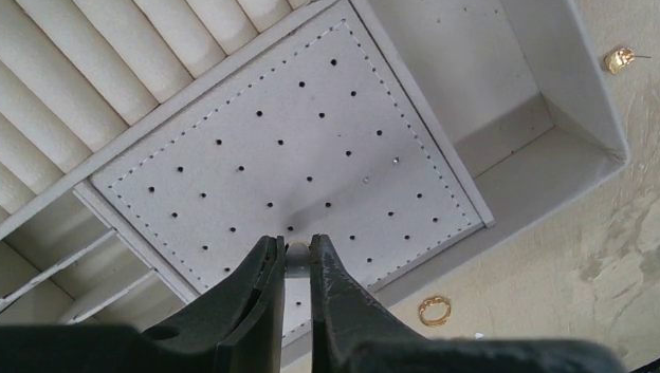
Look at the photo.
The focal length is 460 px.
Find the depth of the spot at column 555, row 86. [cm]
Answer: 16.9
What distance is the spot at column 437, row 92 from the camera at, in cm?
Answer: 18.1
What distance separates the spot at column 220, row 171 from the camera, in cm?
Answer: 15.1
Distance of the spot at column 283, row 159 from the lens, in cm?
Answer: 15.2
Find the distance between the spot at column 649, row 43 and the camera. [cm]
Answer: 22.9
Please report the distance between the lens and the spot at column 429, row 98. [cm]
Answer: 18.2
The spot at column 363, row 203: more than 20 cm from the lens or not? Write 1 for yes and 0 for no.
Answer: 0
